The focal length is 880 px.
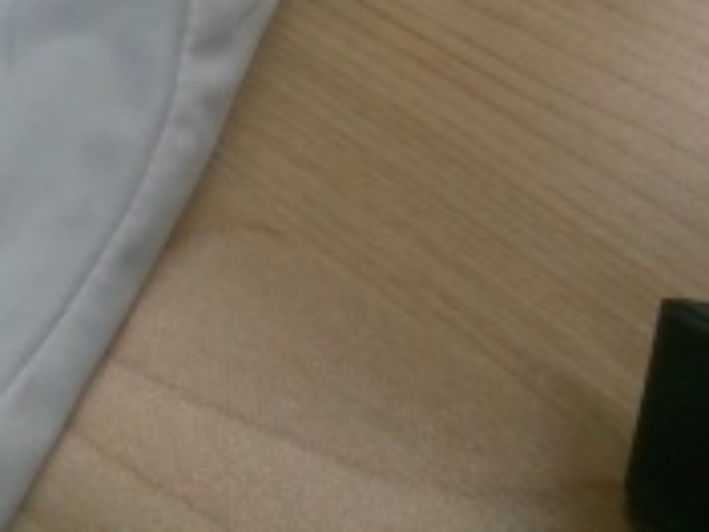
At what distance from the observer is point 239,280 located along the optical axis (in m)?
0.110

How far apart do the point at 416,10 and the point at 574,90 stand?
0.025m

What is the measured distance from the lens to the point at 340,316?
0.363 feet

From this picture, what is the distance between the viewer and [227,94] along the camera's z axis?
0.113 m

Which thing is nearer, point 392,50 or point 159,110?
point 159,110

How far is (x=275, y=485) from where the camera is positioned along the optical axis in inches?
3.90

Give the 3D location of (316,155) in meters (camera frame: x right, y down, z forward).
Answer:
(-0.006, -0.015, 0.121)

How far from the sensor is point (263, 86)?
0.126 metres

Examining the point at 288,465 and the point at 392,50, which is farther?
the point at 392,50

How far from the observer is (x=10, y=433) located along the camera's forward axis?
0.092 m

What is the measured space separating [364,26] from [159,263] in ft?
0.165

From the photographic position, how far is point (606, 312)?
11.7 cm

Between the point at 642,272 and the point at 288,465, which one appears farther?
the point at 642,272

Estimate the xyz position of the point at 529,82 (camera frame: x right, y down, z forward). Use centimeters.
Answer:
(2.4, -2.6, 13.4)

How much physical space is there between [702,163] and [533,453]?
50 millimetres

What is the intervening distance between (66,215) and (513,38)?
7.2 cm

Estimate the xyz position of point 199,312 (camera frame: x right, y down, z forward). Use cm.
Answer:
(-1.9, 0.6, 10.7)

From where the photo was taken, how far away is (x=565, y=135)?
0.427 ft

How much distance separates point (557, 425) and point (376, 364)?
0.022 m

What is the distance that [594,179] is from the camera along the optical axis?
12.7 cm

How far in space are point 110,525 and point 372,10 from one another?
8.5 cm
